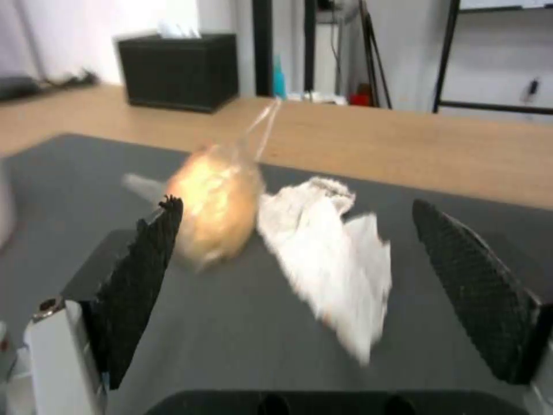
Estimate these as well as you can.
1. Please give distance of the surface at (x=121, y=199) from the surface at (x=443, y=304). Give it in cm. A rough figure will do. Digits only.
32
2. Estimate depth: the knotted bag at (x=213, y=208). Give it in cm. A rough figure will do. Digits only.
22
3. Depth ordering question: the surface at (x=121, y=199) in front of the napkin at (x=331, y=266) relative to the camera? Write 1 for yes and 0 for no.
0
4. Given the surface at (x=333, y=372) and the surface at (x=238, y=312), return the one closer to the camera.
surface at (x=333, y=372)
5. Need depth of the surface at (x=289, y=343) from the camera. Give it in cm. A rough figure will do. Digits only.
19
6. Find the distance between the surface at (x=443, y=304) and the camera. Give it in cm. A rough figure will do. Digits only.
20
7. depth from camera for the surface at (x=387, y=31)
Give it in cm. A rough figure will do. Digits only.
239
